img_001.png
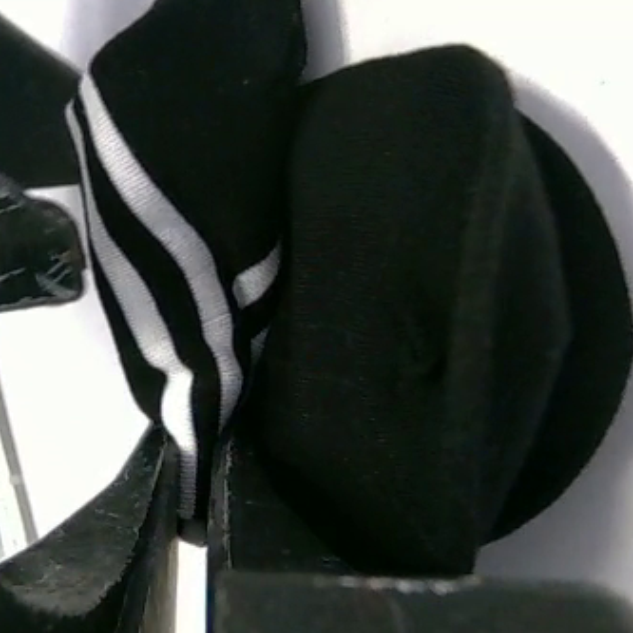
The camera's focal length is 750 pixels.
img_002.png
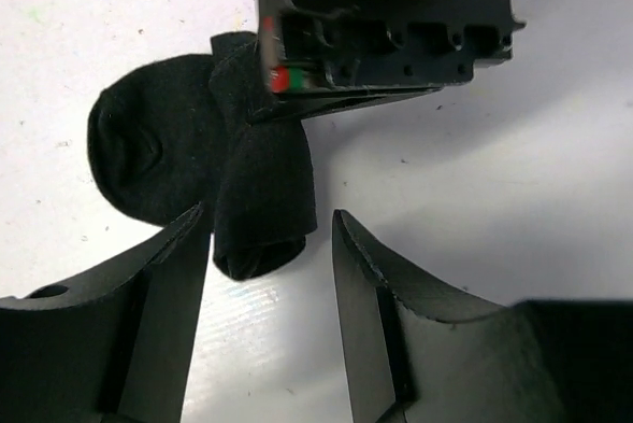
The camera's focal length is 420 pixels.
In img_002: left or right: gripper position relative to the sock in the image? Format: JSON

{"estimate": "right"}

